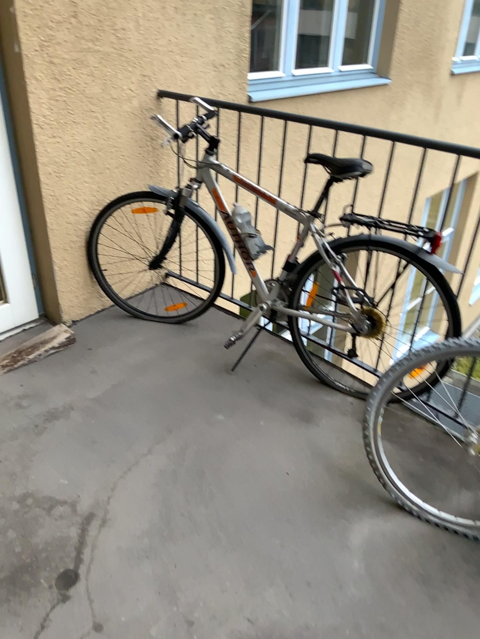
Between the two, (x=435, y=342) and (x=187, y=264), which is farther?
(x=187, y=264)

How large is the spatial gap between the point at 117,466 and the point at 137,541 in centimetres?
31

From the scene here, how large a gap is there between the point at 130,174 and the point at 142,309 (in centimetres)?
69

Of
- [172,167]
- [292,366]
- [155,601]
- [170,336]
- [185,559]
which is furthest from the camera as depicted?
[172,167]

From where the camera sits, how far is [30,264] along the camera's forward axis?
2.57 metres

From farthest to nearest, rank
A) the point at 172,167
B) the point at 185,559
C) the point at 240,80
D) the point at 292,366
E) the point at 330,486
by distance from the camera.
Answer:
the point at 240,80
the point at 172,167
the point at 292,366
the point at 330,486
the point at 185,559

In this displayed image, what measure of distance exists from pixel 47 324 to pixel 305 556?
1717 millimetres

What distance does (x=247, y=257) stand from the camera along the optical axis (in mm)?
2330

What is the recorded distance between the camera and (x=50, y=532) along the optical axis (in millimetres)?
1591

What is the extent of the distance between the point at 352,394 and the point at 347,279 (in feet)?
1.60

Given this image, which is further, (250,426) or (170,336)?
(170,336)

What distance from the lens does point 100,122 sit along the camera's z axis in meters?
2.42

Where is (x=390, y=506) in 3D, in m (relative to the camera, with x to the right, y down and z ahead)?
(0.49, 0.63, 1.72)

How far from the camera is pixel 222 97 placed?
297 centimetres

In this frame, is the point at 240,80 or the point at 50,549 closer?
the point at 50,549

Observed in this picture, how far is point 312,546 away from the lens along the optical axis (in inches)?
61.9

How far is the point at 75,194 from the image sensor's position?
2.45 m

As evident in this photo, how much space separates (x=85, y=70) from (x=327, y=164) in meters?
1.13

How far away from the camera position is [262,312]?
2.33 metres

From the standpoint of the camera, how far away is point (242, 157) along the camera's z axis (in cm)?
312

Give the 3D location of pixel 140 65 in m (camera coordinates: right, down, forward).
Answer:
(-0.46, -1.16, 2.48)

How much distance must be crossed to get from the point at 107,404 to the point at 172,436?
1.08 feet

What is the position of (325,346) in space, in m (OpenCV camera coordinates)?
(0.38, 0.15, 2.32)
